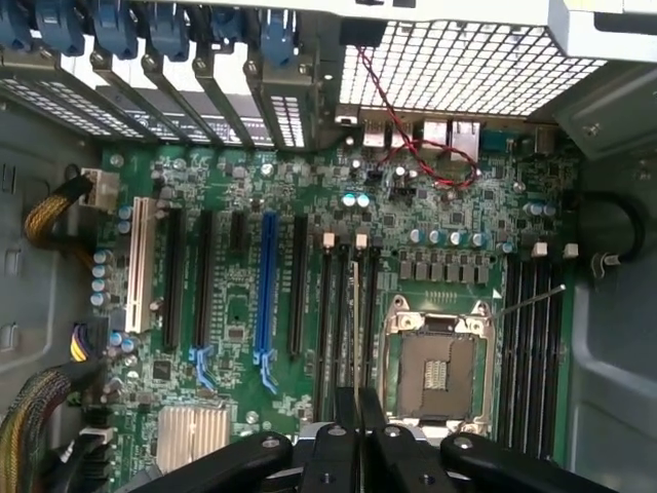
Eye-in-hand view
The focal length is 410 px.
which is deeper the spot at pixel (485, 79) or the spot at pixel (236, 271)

The spot at pixel (236, 271) is further.

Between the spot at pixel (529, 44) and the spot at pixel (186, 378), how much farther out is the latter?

Estimated 10.9cm.

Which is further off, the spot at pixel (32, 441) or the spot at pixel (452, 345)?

The spot at pixel (452, 345) is further away.

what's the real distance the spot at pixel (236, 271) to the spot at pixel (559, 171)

About 23.2cm, straight-line.

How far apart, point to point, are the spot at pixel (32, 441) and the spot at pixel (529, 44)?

The distance is about 28.2cm.

